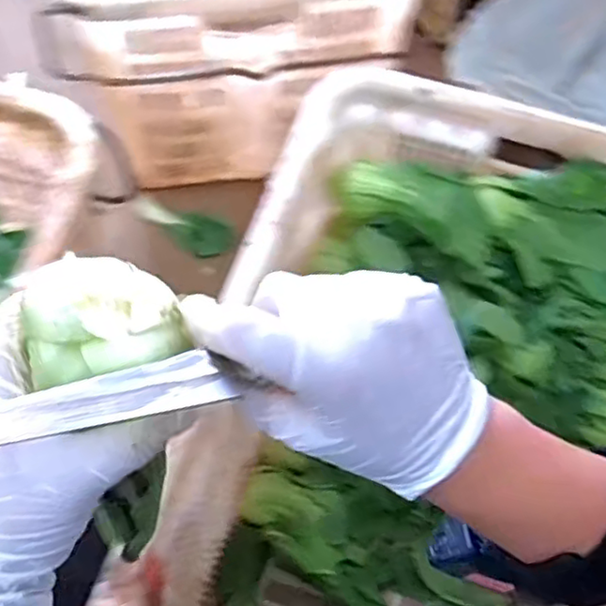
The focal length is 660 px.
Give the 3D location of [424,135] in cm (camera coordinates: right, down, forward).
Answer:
(12.9, -17.2, 75.0)

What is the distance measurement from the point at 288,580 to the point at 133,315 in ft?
1.95

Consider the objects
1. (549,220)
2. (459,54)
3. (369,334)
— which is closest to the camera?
(369,334)

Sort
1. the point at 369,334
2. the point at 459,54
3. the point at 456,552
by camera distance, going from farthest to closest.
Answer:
the point at 459,54
the point at 456,552
the point at 369,334

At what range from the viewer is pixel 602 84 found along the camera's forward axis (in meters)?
1.19

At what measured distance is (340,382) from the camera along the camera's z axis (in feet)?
0.80

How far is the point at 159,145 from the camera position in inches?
40.13

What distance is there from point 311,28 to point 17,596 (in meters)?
0.75

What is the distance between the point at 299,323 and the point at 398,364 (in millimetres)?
41

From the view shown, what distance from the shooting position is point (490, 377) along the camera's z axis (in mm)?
718

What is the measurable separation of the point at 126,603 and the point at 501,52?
1060mm

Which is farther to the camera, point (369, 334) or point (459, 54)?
point (459, 54)

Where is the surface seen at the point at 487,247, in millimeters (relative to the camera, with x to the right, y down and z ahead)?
(198, -54, 739)

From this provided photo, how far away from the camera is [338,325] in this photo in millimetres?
249

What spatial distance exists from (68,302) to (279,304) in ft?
0.27

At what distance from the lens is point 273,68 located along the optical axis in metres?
0.85

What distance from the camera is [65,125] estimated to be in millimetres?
651

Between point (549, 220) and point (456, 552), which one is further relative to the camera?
point (549, 220)

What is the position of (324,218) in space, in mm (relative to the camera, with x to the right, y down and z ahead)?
(22, -87, 754)

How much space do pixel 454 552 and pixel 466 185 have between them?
0.48 m

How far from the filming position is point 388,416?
0.25 meters

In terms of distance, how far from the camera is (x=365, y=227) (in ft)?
2.52

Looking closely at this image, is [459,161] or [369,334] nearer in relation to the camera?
[369,334]
